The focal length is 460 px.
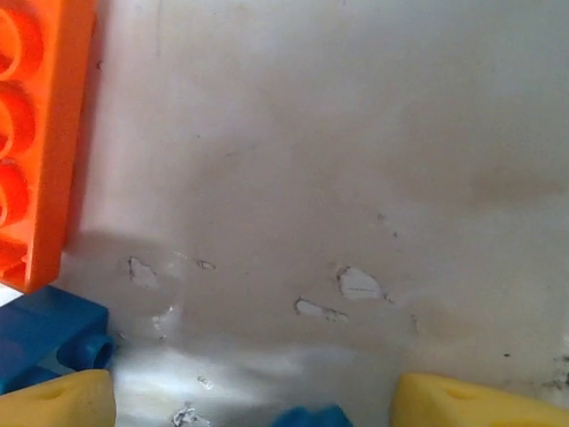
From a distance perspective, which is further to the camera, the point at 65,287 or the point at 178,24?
the point at 65,287

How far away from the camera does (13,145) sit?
3.37 inches

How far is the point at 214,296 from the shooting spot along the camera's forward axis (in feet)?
0.319

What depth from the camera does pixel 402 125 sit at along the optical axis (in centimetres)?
8.0

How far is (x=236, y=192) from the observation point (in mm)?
90

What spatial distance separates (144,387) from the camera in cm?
10.8

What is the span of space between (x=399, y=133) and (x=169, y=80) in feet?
0.147

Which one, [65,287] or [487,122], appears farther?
[65,287]

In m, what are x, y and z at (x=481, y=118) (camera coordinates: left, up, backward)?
(-0.032, 0.016, -0.077)

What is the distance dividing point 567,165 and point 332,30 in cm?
4.4

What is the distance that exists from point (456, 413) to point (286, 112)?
0.058m

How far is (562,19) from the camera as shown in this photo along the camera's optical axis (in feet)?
0.233

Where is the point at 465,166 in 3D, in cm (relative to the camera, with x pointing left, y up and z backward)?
(-3.1, 0.8, -7.9)

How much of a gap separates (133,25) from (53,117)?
0.024m

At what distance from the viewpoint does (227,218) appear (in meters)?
0.092

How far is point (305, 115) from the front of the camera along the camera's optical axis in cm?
8.4

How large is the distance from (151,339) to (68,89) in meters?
0.058

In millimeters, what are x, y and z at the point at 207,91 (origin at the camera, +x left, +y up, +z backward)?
(15, 23, -87)

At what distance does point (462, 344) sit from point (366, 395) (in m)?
0.022

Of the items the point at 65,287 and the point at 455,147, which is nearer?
the point at 455,147

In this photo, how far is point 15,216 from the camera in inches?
3.61
